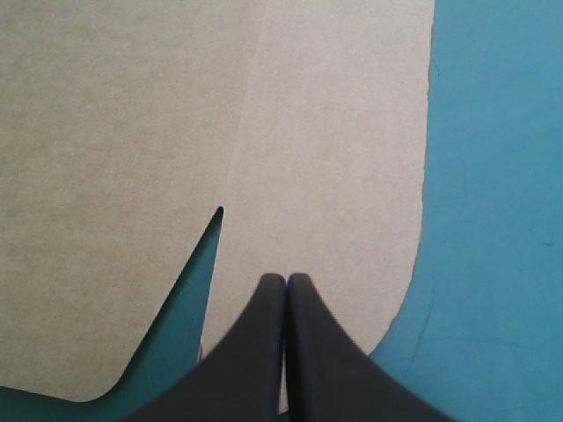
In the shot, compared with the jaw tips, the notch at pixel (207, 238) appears higher.
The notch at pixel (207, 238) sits 9.0 centimeters from the gripper's fingertips.
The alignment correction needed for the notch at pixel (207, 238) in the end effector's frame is 3.6 centimeters left and 2.0 centimeters down.
